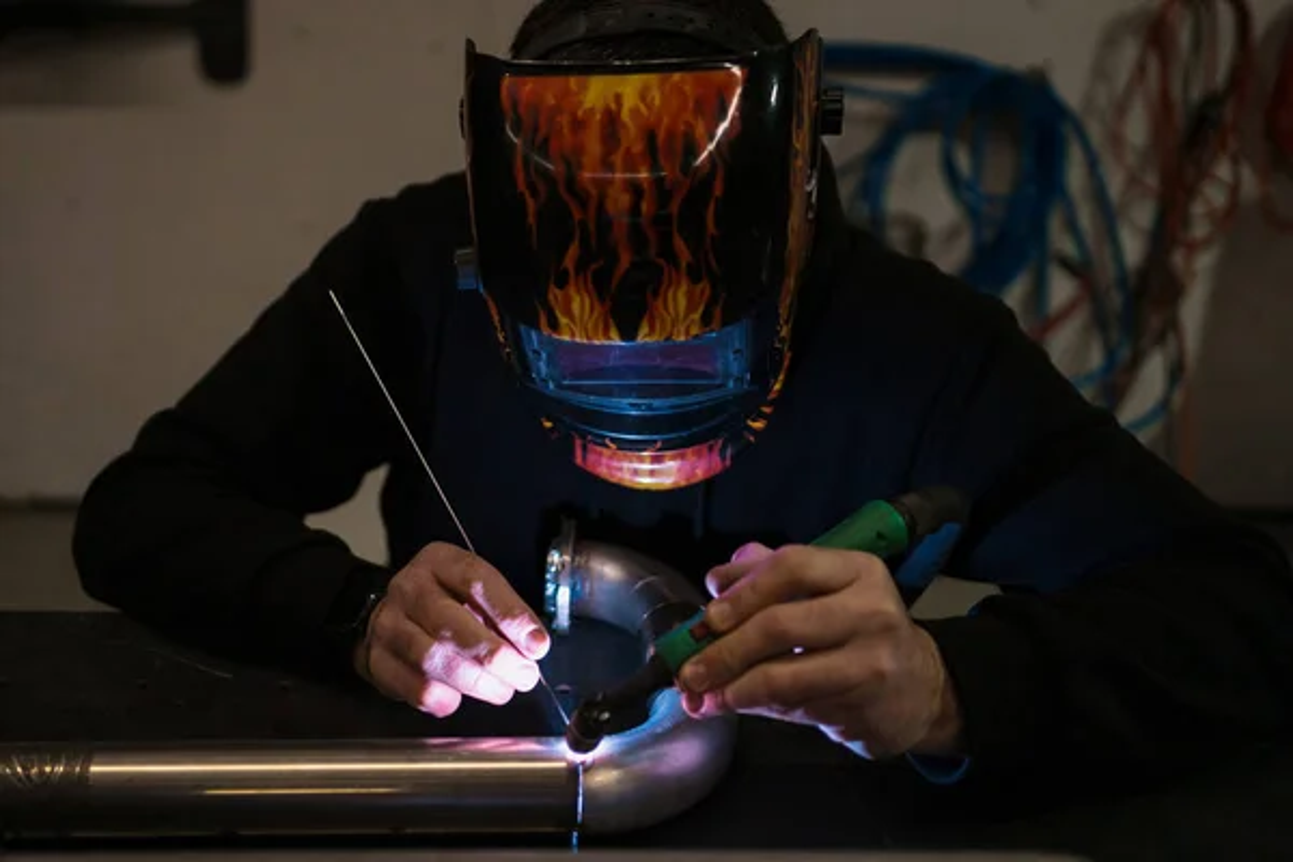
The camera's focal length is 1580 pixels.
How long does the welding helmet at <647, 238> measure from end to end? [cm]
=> 26.8 centimeters
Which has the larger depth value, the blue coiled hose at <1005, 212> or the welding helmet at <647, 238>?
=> the blue coiled hose
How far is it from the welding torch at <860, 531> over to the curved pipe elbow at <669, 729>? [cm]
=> 14.6 centimeters
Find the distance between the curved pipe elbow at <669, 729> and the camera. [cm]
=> 82.1 centimeters
